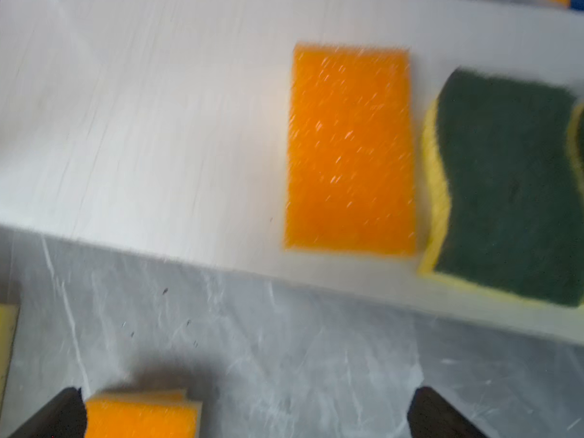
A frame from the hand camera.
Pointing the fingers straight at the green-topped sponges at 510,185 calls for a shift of 13.1cm right and 3.0cm up.
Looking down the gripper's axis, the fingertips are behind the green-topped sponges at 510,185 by 9.5cm.
